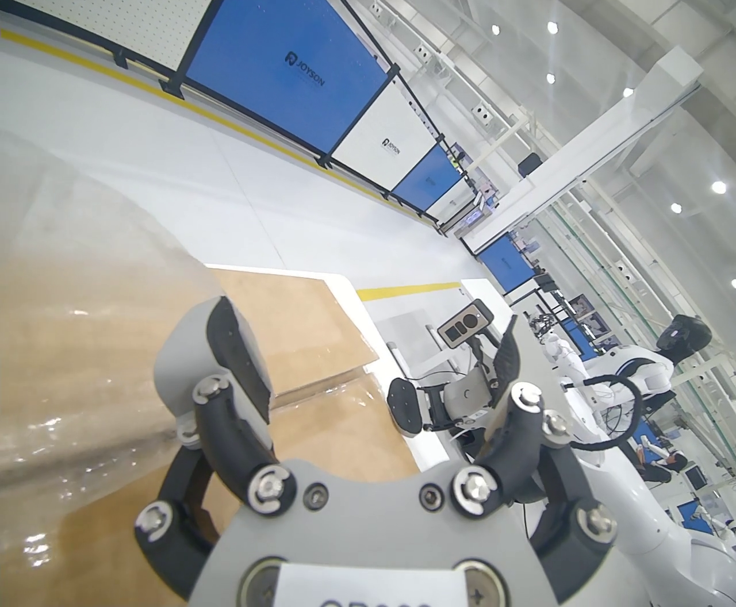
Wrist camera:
The z-distance from the camera to the surface at x=475, y=243 is 730 cm.
The estimated depth of the surface at x=508, y=102 from the camera is 660 cm.
In terms of distance to the camera, between the surface at x=190, y=180 and the surface at x=269, y=129 the larger belongs to the surface at x=269, y=129.
A straight line from the surface at x=190, y=180 to the surface at x=269, y=129 would be 139 cm long.
Relative to the camera, the surface at x=335, y=43 sits at a depth of 200 cm.
